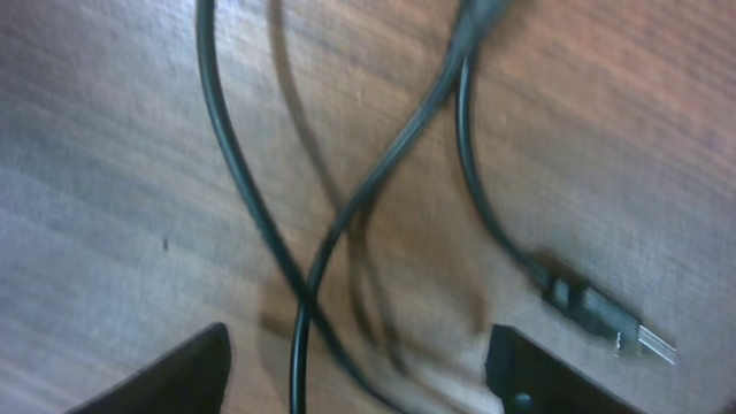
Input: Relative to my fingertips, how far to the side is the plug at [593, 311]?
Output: 6.2 cm to the right to line up with the plug at [593, 311].
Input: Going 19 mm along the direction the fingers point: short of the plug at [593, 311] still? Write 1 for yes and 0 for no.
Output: 0
